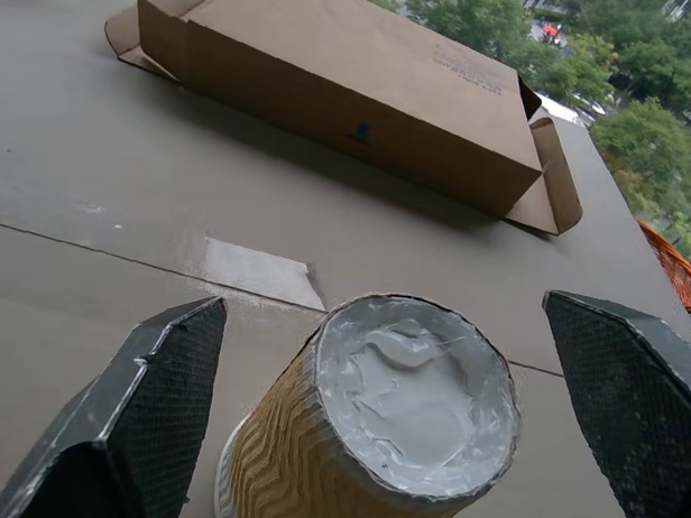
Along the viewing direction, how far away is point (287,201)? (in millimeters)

about 244 millimeters

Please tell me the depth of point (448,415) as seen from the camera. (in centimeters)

about 9.6 centimeters

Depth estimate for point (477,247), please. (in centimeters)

about 27.7 centimeters

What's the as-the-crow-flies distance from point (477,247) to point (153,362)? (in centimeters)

about 23.9 centimeters

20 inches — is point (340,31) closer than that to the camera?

yes

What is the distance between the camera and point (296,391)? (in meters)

about 0.099 meters

